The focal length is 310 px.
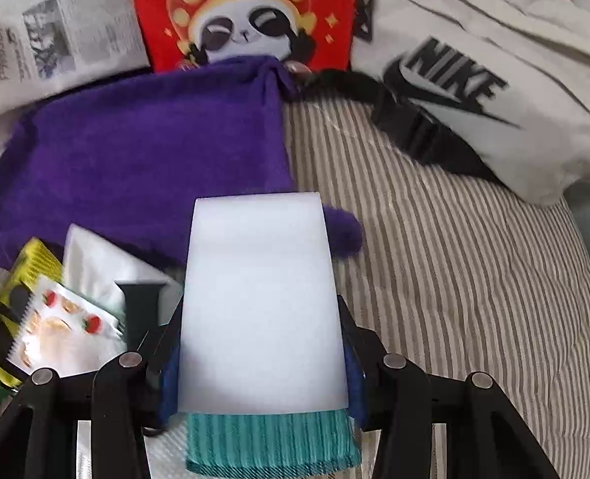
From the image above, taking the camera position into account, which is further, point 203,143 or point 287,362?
point 203,143

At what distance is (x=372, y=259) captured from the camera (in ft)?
0.691

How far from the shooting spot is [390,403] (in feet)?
0.218

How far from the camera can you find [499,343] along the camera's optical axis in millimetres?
177

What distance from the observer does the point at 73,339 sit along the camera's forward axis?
5.29 inches

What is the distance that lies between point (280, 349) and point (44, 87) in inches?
16.16

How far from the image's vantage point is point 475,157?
9.62 inches

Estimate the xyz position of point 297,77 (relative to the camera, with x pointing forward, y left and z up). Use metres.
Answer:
(0.296, -0.006, 0.173)

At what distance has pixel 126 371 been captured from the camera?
66 millimetres

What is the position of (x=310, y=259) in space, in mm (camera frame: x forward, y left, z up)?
(102, -5, -7)

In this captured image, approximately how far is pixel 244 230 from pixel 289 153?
173 millimetres

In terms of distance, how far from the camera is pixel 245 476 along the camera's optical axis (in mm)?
123

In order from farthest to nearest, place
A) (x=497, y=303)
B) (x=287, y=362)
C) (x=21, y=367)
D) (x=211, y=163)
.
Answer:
(x=211, y=163)
(x=497, y=303)
(x=21, y=367)
(x=287, y=362)

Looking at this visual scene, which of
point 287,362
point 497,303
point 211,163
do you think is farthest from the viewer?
point 211,163

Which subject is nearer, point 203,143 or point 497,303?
point 497,303

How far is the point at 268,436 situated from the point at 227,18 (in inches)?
13.41

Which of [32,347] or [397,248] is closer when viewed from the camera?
[32,347]

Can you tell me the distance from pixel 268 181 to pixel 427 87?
17.7cm

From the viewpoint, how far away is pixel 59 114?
271 mm

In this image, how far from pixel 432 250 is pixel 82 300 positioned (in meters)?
0.240

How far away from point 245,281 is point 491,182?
26.9 centimetres

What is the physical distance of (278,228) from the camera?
0.351ft

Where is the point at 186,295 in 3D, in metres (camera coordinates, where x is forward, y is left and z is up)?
(0.095, 0.035, -0.019)
